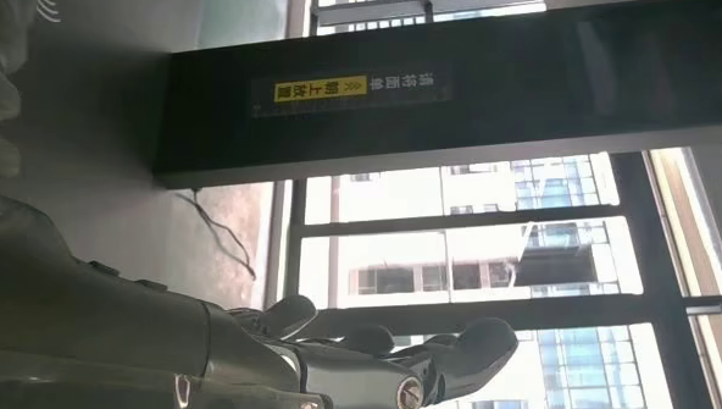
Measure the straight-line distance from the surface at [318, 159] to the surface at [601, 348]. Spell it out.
two hundred ninety-nine centimetres
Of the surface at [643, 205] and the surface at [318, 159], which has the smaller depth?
the surface at [318, 159]
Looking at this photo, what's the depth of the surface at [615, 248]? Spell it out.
three hundred nineteen centimetres
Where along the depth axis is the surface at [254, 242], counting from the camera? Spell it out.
eighty-seven centimetres
